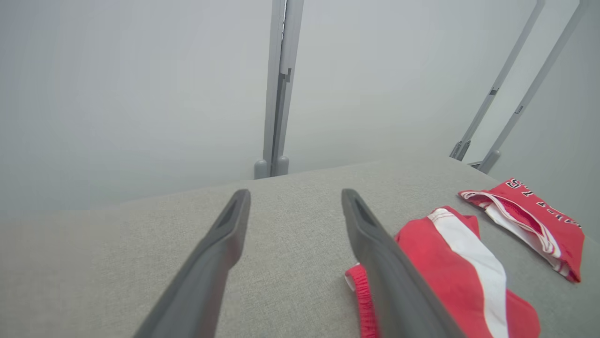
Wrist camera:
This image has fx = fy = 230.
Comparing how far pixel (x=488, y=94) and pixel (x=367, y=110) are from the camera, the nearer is pixel (x=367, y=110).
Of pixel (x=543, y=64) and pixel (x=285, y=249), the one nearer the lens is pixel (x=285, y=249).
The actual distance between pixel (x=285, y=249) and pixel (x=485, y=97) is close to 1166 mm.
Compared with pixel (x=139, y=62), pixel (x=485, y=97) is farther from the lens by 544 mm.
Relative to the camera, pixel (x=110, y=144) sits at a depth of 479 mm.
